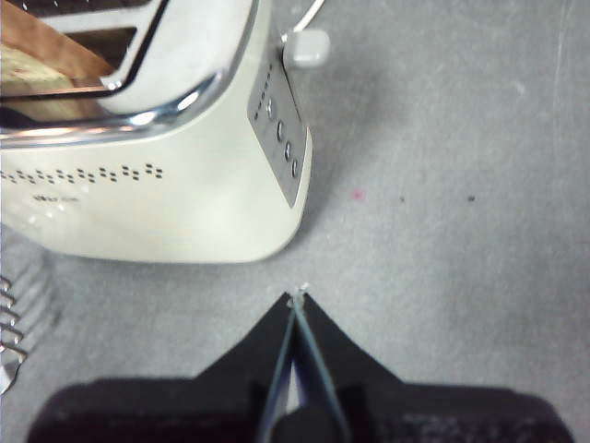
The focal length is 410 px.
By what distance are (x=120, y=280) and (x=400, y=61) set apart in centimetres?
33.3

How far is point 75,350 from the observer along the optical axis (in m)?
0.341

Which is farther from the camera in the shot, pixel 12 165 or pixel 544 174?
pixel 544 174

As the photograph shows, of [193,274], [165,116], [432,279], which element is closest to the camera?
[165,116]

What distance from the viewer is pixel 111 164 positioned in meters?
0.210

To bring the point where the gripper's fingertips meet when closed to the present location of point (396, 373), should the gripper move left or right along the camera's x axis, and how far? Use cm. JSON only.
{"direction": "right", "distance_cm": 6.4}

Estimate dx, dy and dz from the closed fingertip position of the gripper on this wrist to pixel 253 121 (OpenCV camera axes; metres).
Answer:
(-0.026, -0.079, 0.090)

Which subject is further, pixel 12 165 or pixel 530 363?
pixel 530 363

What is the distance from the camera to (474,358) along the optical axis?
0.278 metres

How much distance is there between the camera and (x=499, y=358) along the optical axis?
275mm

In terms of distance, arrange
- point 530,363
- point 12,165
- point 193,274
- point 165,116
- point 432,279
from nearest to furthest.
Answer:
point 165,116 < point 12,165 < point 530,363 < point 432,279 < point 193,274

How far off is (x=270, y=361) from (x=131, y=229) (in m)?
0.224

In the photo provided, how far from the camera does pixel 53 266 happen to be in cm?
38.3

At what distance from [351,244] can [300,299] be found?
214 mm

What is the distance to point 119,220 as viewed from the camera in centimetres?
26.8

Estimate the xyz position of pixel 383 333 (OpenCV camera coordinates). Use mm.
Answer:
(58, 81, 297)

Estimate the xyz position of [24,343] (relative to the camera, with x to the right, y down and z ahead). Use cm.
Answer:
(-23.5, 10.5, 35.3)

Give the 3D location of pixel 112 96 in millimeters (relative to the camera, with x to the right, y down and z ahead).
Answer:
(-89, -58, 196)

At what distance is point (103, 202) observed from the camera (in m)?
0.248

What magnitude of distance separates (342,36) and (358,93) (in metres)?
0.085

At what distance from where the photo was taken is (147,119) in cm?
18.8

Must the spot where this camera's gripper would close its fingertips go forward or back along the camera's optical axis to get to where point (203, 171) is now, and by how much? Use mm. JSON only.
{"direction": "forward", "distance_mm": 86}

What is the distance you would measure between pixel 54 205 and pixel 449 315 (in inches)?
10.68

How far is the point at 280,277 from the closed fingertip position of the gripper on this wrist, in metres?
0.201

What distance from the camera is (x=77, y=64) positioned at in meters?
0.199

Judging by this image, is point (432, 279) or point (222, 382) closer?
point (222, 382)

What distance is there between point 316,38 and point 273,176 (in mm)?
86
